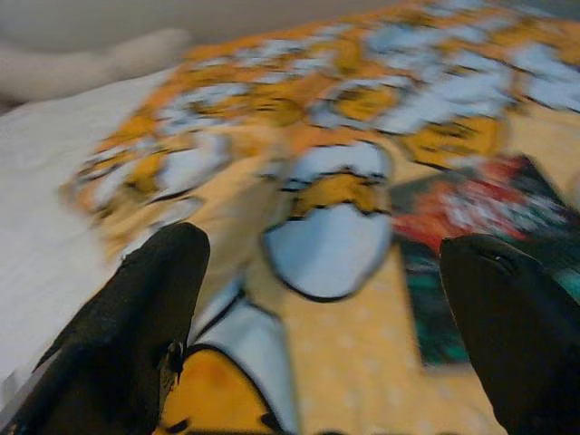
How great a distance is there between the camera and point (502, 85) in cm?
52.2

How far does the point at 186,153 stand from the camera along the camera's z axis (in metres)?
0.48

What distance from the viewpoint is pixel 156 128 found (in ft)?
2.41

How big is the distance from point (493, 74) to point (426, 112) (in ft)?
0.49

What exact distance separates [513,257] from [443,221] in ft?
0.92

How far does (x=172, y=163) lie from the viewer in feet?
1.54

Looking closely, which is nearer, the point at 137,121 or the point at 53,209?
the point at 53,209

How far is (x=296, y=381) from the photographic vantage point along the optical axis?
0.858ft

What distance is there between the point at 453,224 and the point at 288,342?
18.1 centimetres

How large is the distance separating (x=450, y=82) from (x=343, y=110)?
0.17 m

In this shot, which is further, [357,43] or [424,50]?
[357,43]

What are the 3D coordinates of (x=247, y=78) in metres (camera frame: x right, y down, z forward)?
(-0.109, -0.328, 0.865)

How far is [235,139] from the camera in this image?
451mm

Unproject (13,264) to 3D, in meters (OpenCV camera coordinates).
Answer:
(-0.372, 0.061, 0.487)

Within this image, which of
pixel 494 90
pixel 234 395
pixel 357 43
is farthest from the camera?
pixel 357 43

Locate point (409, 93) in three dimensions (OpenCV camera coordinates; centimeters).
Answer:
(18.0, -19.5, 57.9)

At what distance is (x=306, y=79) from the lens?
2.501 feet

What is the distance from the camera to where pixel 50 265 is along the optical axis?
18.17 inches

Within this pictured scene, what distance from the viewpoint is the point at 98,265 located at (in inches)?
17.01

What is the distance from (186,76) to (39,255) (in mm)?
706

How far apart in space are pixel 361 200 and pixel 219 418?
0.799 feet

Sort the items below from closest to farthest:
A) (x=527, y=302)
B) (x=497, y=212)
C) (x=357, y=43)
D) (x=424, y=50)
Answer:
(x=527, y=302), (x=497, y=212), (x=424, y=50), (x=357, y=43)

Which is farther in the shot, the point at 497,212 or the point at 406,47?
the point at 406,47
